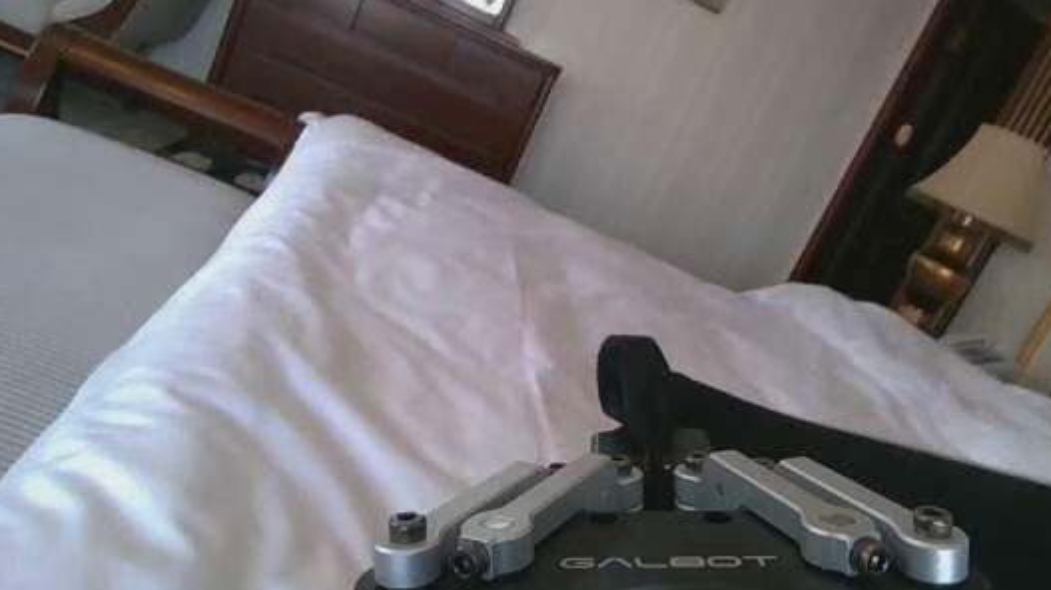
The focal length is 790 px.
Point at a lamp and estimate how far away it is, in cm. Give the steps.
Location: (990, 184)
Edges: (906, 276), (1044, 150)
Apparent size = sqrt((1044 - 906)^2 + (276 - 150)^2) = 187 px
Physical size: about 58.3 cm
Distance = focal length * physical size / apparent size = 790 * 58.3 / 187 = 246.3 cm
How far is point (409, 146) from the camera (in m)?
1.50
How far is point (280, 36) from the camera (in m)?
2.79
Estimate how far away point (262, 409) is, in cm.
52.6
